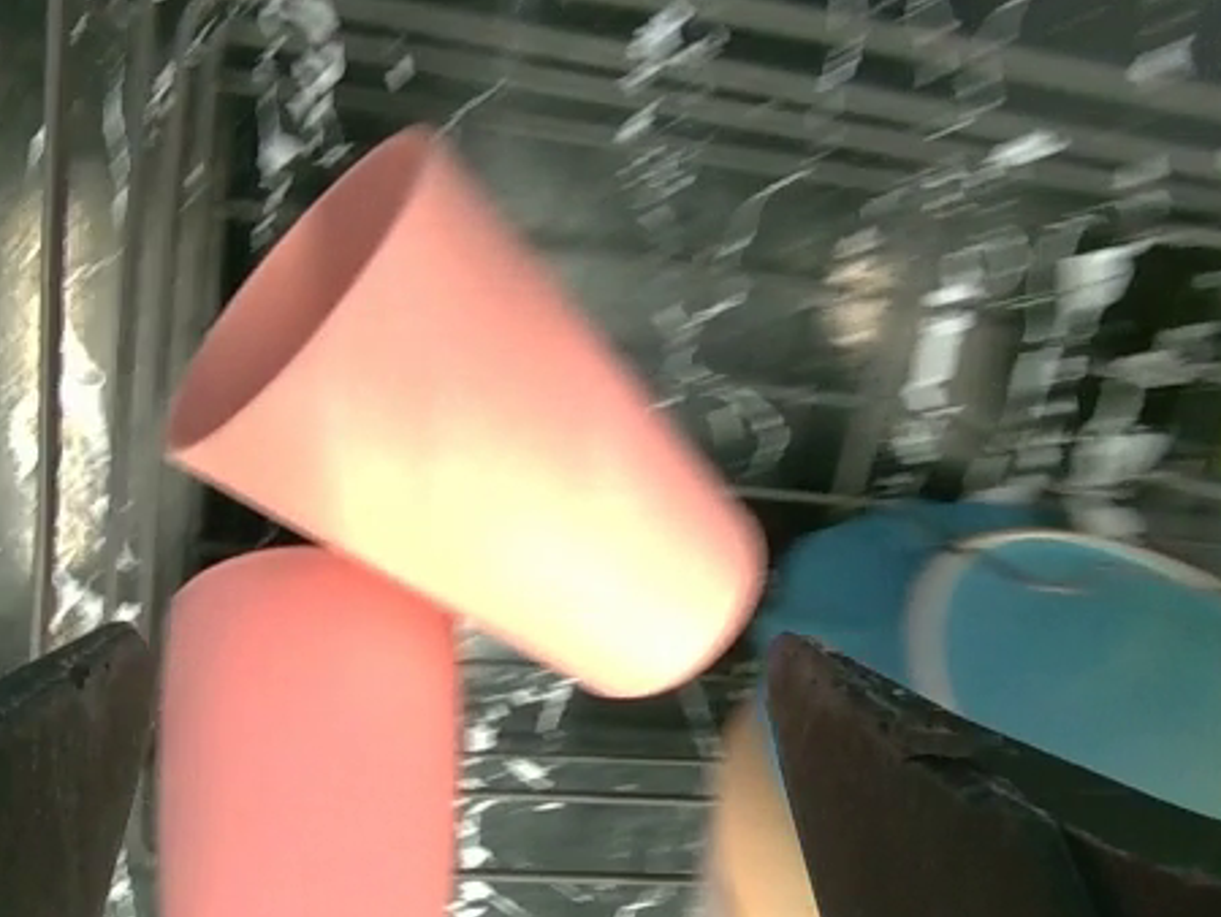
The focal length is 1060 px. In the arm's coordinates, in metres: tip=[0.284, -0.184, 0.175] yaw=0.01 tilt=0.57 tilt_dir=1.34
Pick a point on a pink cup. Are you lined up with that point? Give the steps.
Pink cup: at (400, 389)
Going straight down, the gripper lands at: (419, 511)
Error right in the picture ≈ -0.004 m
Error up in the picture ≈ 0.026 m
Picture right, in the arm's axes = (cos(yaw), sin(yaw)) = (cos(0.01), sin(0.01)) = (1.000, 0.010)
Picture up, in the arm's axes = (-sin(yaw), cos(yaw)) = (-0.010, 1.000)
Move = error right * picture right + error up * picture up = -0.004 * (1.000, 0.010) + 0.026 * (-0.010, 1.000) = (-0.004, 0.026) m
New position = tip + move = (0.284, -0.184) + (-0.004, 0.026) = (0.280, -0.158) m
Distance to move = sqrt((-0.004)^2 + 0.026^2) = 0.026 m
Lined up (within 0.02 m)? 0.026 >= 0.02, so no
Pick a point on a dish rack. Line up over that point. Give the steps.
Dish rack: at (929, 164)
Going straight down, the gripper lands at: (419, 511)
Error right in the picture ≈ 0.159 m
Error up in the picture ≈ 0.067 m
Picture right, in the arm's axes = (cos(yaw), sin(yaw)) = (cos(0.01), sin(0.01)) = (1.000, 0.010)
Picture up, in the arm's axes = (-sin(yaw), cos(yaw)) = (-0.010, 1.000)
Move = error right * picture right + error up * picture up = 0.159 * (1.000, 0.010) + 0.067 * (-0.010, 1.000) = (0.158, 0.069) m
New position = tip + move = (0.284, -0.184) + (0.158, 0.069) = (0.442, -0.115) m
Distance to move = sqrt(0.158^2 + 0.069^2) = 0.172 m
Lined up before the move (within 0.02 m)? 0.172 >= 0.02, so no
